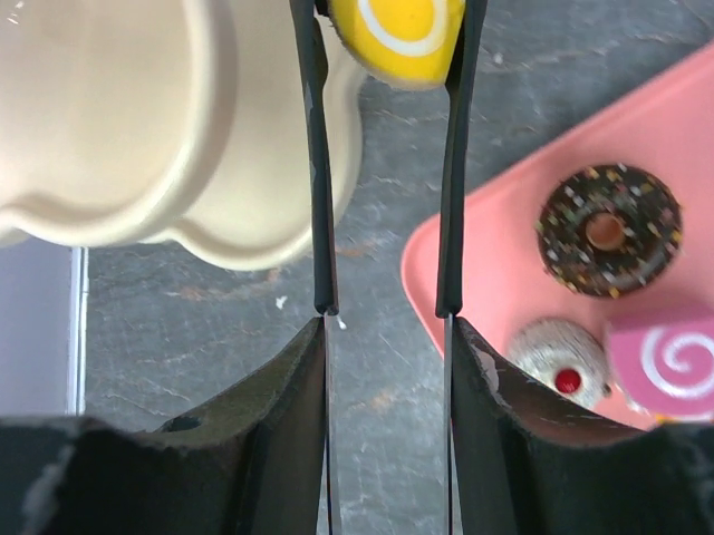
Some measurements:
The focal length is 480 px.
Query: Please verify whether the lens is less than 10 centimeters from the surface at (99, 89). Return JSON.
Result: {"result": false}
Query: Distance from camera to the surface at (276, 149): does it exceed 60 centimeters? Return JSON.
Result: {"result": false}
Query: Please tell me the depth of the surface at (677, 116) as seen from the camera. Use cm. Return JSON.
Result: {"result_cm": 22.5}
